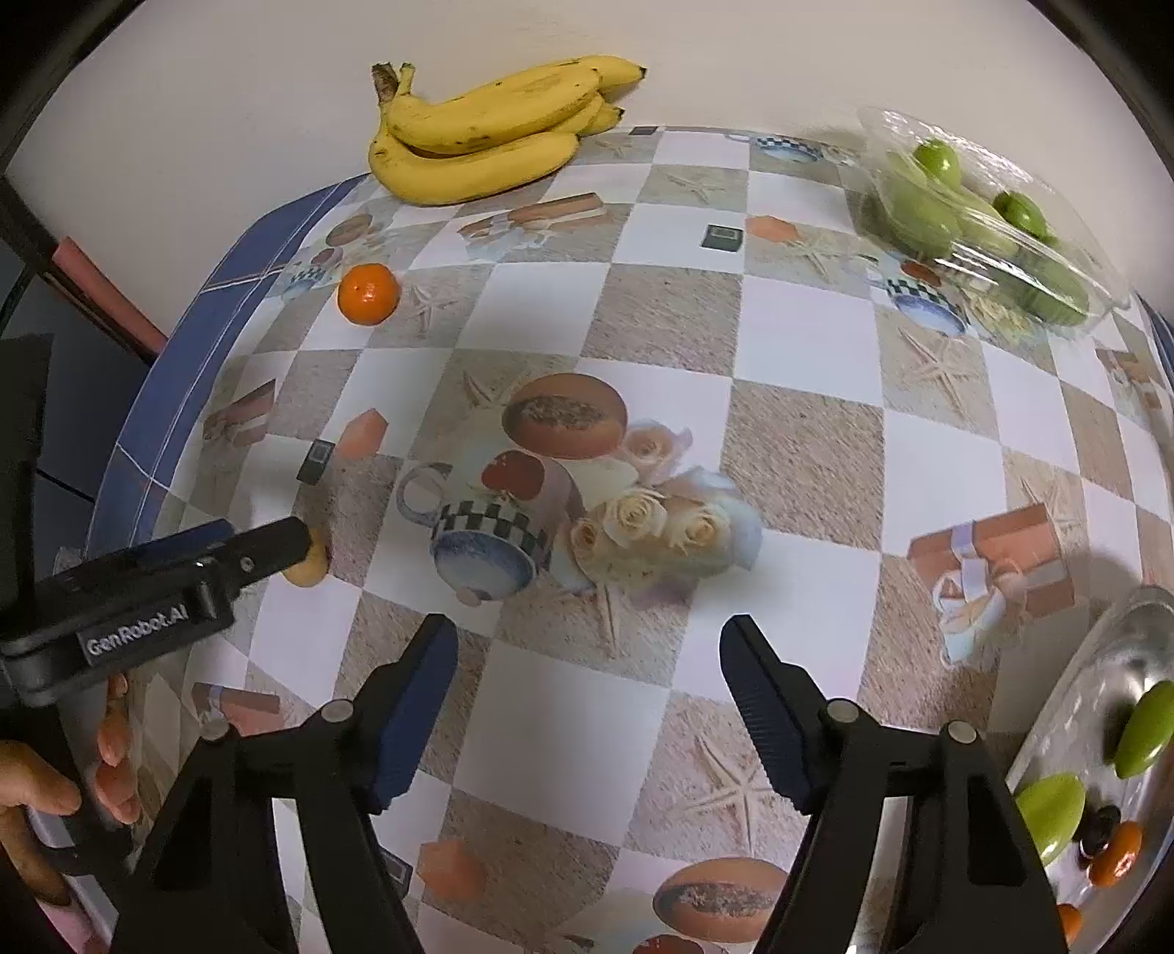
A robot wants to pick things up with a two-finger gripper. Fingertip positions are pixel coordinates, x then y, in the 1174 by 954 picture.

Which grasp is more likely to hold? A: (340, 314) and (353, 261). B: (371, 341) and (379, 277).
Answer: B

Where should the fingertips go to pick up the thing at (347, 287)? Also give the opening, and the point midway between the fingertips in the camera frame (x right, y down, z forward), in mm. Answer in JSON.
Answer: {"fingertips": [[338, 328], [420, 282]], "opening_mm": 59, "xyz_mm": [-122, -117, 225]}

